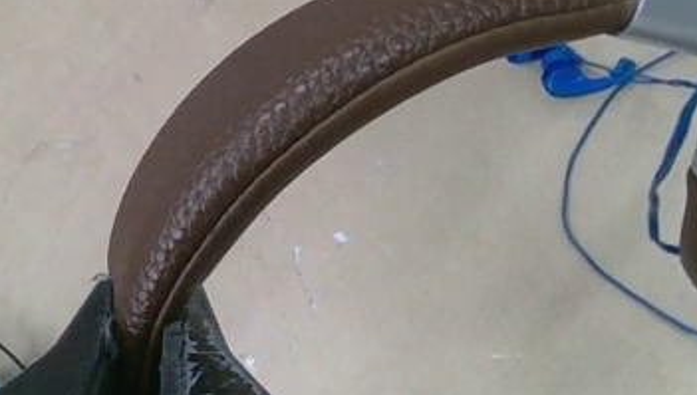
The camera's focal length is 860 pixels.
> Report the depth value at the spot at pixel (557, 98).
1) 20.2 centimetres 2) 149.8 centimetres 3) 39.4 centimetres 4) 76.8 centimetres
3) 39.4 centimetres
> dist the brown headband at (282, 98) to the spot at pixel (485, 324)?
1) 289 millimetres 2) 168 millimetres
1) 289 millimetres
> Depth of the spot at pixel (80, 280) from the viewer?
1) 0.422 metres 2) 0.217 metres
1) 0.422 metres
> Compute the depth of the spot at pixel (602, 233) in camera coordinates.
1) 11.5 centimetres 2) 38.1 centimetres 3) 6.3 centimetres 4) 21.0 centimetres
2) 38.1 centimetres
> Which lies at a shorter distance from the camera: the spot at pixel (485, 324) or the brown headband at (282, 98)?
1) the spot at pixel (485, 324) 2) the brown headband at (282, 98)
2) the brown headband at (282, 98)
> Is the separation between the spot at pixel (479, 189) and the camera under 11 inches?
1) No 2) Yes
1) No
